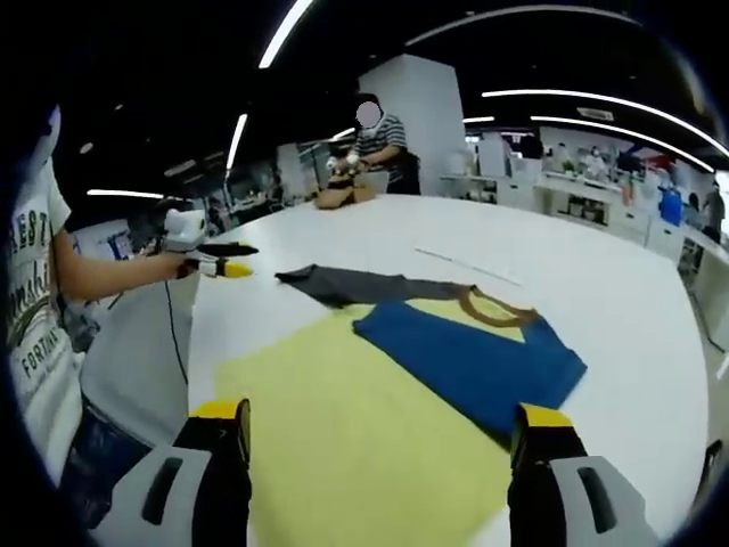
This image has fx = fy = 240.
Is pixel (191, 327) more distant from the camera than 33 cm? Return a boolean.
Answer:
true
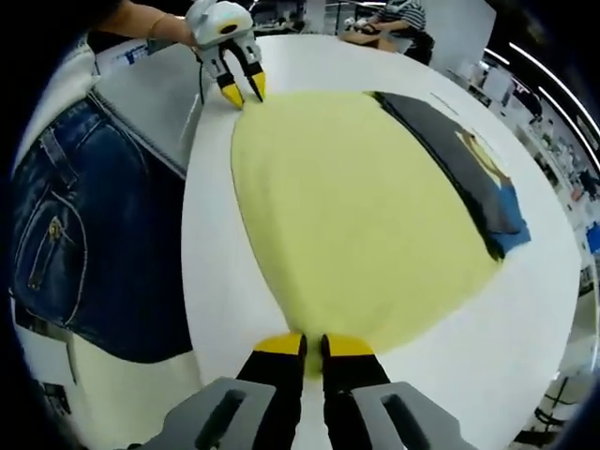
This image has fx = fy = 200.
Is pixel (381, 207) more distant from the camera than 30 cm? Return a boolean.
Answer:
false
